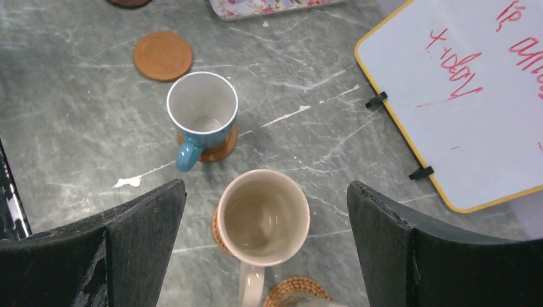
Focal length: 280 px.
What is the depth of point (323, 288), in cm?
40.1
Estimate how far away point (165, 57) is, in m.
0.445
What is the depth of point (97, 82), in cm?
41.5
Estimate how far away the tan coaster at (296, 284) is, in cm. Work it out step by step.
Real size ≈ 8.0 cm
Edge pixels: (268, 293), (323, 287)
Size in the image = √((323 − 268)² + (293 − 287)²) = 55 px
Depth = focal length × real size ÷ size in the image = 280 × 8.0 ÷ 55 = 40.7 cm
